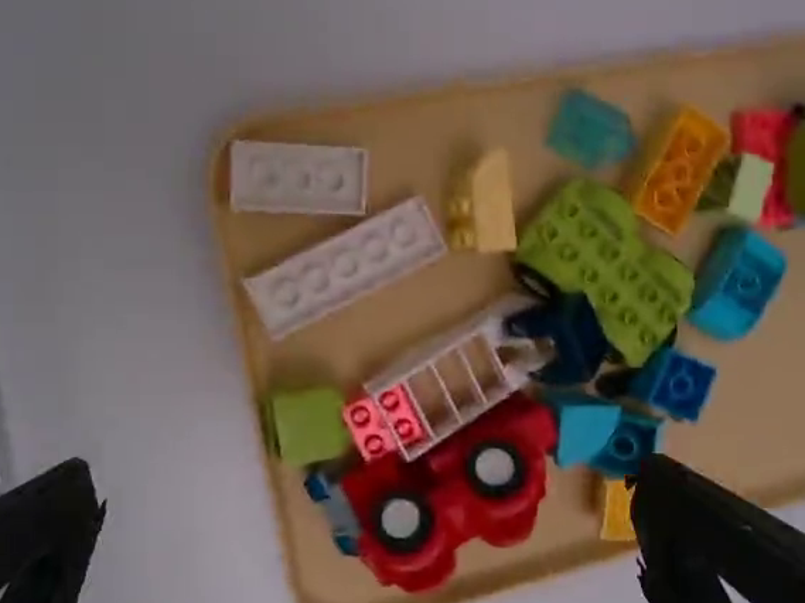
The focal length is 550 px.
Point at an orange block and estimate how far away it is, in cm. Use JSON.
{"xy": [679, 167], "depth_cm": 29.5}
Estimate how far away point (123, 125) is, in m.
0.266
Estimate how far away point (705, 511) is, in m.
0.075
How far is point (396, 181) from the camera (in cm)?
28.8
